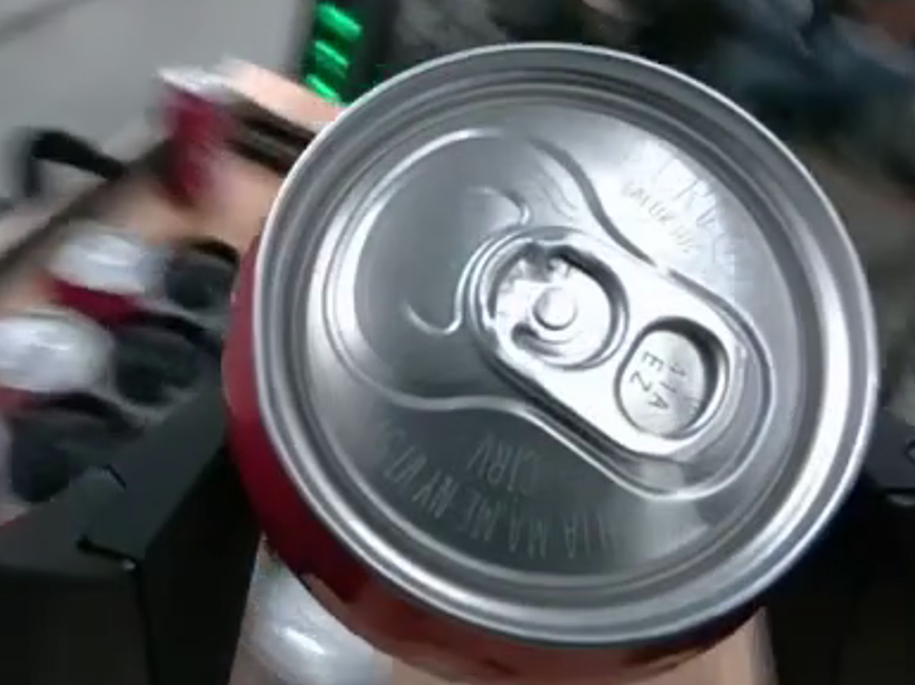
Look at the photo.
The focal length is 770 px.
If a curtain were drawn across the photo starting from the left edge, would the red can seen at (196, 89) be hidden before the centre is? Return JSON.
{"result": "yes"}
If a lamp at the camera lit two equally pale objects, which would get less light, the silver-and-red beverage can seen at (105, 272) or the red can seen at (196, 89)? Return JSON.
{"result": "the red can"}
